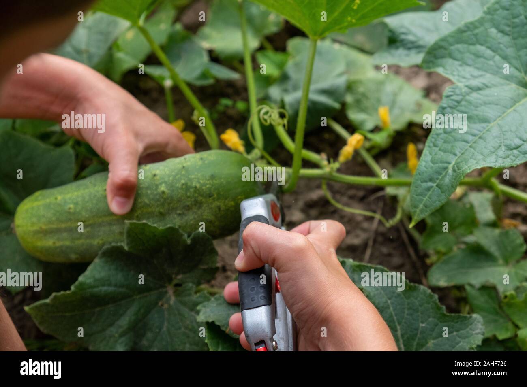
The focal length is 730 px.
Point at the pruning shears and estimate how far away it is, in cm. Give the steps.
Position in the image: (264, 287)
Edges: (256, 196), (269, 350)
Size in the image = √((269 - 256)² + (350 - 196)²) = 155 px
Physical size ≈ 11.6 cm
Depth = focal length × physical size / size in the image = 730 × 11.6 / 155 = 54.6 cm
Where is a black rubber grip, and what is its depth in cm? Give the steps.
Position in the image: (253, 276)
Edges: (250, 217), (256, 306)
Size in the image = √((256 - 250)² + (306 - 217)²) = 89 px
Physical size ≈ 6.7 cm
Depth = focal length × physical size / size in the image = 730 × 6.7 / 89 = 55.0 cm
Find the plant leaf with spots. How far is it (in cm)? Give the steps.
Position in the image: (132, 298)
Edges: (42, 329), (214, 262)
Size in the image = √((214 - 42)² + (329 - 262)²) = 185 px
Physical size ≈ 16.3 cm
Depth = focal length × physical size / size in the image = 730 × 16.3 / 185 = 64.3 cm
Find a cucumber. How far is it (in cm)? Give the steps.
Position in the image: (153, 205)
Edges: (16, 232), (256, 182)
Size in the image = √((256 - 16)² + (232 - 182)²) = 245 px
Physical size ≈ 22.4 cm
Depth = focal length × physical size / size in the image = 730 × 22.4 / 245 = 66.7 cm
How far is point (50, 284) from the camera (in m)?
0.71
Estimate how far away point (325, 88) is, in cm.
82.1
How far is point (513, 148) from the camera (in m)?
0.58
